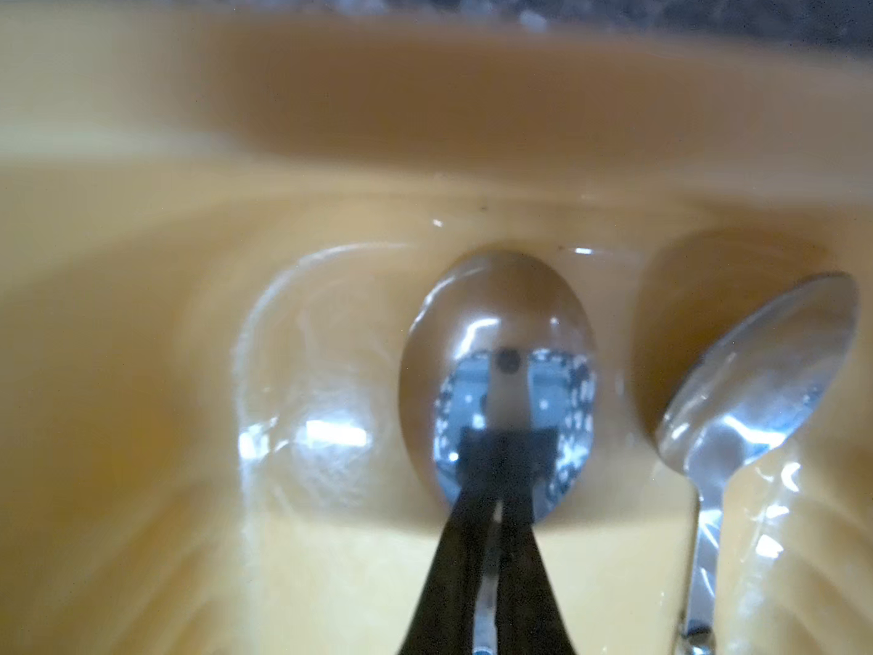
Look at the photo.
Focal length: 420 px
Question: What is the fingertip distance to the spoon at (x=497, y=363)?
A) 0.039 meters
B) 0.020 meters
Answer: A

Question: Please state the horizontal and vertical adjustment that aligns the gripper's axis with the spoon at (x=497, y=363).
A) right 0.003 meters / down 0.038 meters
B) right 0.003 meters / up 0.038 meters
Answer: B

